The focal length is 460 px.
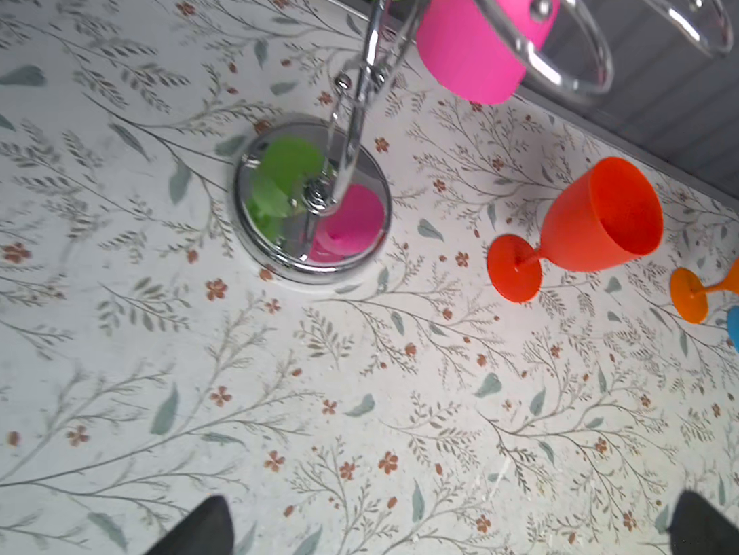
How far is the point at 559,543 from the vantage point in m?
0.426

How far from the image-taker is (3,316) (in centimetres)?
35.9

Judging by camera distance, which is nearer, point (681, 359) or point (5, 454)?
point (5, 454)

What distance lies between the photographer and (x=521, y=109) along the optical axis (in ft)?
1.865

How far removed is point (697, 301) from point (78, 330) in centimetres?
69.2

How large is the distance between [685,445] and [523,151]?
392 millimetres

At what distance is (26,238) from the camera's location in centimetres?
37.6

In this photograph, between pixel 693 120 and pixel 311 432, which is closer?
pixel 311 432

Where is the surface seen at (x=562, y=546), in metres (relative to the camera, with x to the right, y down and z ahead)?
(0.190, 0.244, 0.426)

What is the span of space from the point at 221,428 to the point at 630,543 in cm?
41.7

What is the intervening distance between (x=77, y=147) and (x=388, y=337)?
287mm

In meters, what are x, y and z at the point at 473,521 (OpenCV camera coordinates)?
(0.097, 0.205, 0.409)

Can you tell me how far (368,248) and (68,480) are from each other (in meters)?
0.260

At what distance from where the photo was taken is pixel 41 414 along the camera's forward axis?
35.0 centimetres

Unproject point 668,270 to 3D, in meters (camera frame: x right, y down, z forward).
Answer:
(0.418, -0.009, 0.574)

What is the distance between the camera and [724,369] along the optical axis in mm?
557

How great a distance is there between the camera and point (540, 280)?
0.502 meters

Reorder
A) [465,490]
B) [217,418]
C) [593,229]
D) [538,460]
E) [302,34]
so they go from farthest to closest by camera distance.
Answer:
1. [302,34]
2. [538,460]
3. [465,490]
4. [217,418]
5. [593,229]

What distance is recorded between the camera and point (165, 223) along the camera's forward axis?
40.5 cm

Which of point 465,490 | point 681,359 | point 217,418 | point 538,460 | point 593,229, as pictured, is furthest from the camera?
point 681,359

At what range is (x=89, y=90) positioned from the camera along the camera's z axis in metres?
0.416

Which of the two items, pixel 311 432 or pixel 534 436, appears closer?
pixel 311 432

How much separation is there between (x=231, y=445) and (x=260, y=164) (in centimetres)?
21.5
